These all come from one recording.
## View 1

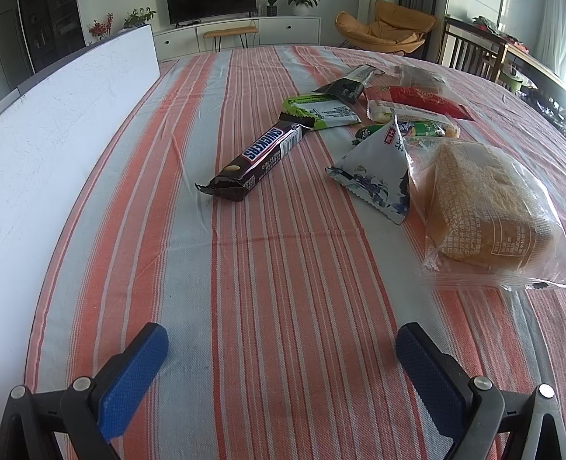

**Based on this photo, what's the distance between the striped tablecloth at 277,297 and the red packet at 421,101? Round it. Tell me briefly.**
Approximately 26 centimetres.

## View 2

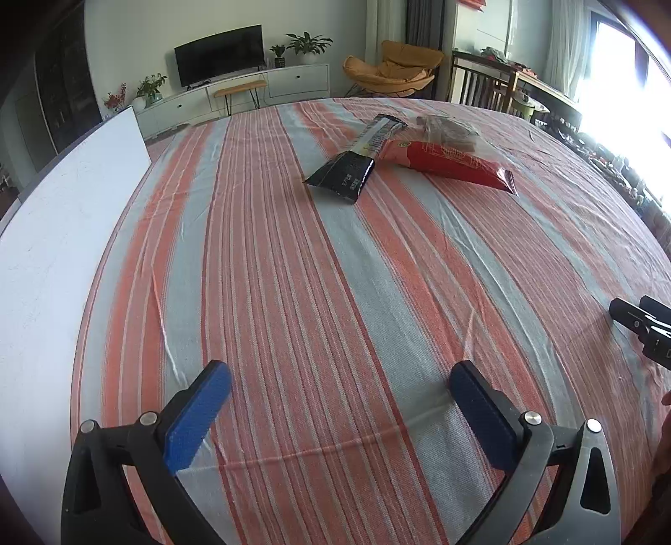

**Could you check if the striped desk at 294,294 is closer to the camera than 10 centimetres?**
No.

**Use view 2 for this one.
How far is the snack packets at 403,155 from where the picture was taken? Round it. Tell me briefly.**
Roughly 20 centimetres.

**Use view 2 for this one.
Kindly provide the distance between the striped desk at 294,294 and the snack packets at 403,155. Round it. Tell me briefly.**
About 16 centimetres.

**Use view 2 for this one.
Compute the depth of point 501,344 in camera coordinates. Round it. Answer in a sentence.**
Point 501,344 sits about 12 centimetres away.

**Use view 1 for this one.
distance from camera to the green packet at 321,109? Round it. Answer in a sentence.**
It's 22 centimetres away.

